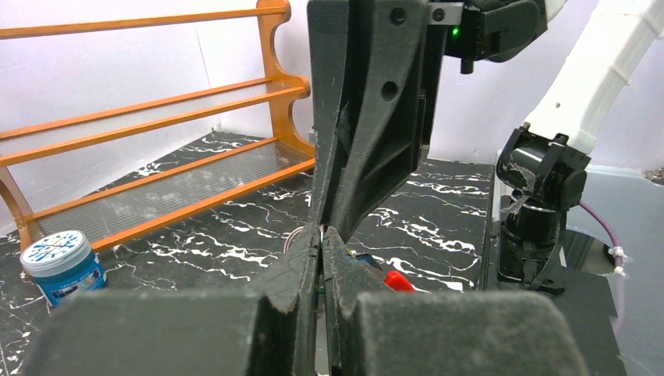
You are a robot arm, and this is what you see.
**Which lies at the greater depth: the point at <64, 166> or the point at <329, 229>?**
The point at <64, 166>

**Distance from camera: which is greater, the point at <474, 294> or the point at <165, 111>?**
The point at <165, 111>

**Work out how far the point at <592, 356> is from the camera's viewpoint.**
313 millimeters

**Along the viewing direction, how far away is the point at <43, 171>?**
591 millimeters

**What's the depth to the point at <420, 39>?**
151 millimeters

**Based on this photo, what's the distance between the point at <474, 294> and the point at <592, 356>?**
392 millimeters

